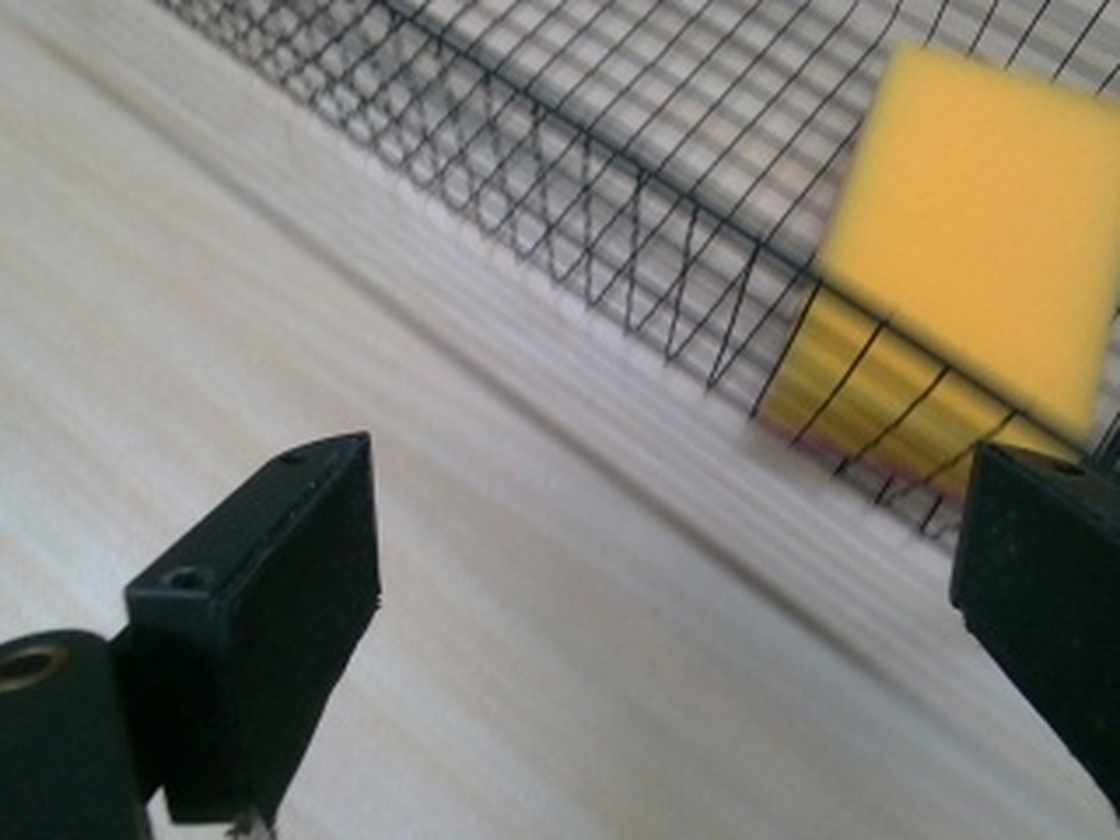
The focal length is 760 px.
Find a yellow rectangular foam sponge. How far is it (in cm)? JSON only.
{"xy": [981, 229], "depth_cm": 17.5}
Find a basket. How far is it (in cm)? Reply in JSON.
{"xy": [680, 106], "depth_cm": 23.7}
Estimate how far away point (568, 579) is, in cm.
19.1
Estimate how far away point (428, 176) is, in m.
0.232
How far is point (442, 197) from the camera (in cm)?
22.9
